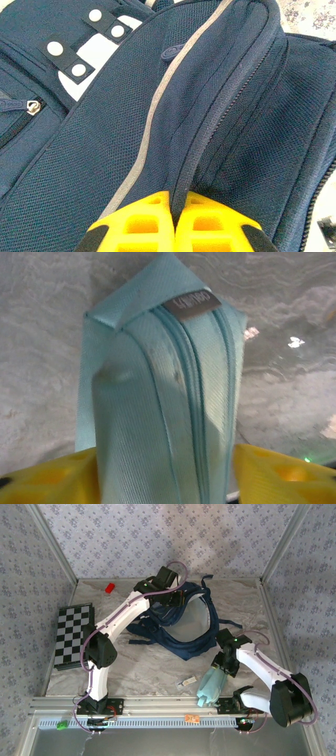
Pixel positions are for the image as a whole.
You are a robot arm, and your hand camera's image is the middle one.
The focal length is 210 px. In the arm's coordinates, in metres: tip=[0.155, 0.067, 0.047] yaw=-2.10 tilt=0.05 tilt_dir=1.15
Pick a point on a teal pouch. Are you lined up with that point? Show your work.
Teal pouch: pixel (158, 384)
Spot straight below the gripper: (172, 408)
Offset right in the image ≈ -0.002 m
Offset up in the image ≈ 0.044 m
Image right, in the arm's axes = (cos(yaw), sin(yaw)) = (cos(-2.10), sin(-2.10)) = (-0.505, -0.863)
Image up, in the arm's axes = (-sin(yaw), cos(yaw)) = (0.863, -0.505)
Move = offset right × image right + offset up × image up = -0.002 × (-0.505, -0.863) + 0.044 × (0.863, -0.505) = (0.039, -0.020) m
New position = tip + move = (0.155, 0.067) + (0.039, -0.020) = (0.194, 0.047) m
Length of the move = √(0.039² + (-0.020)²) = 0.044 m
Lined up (within 0.02 m)? 0.044 ≥ 0.02, so no
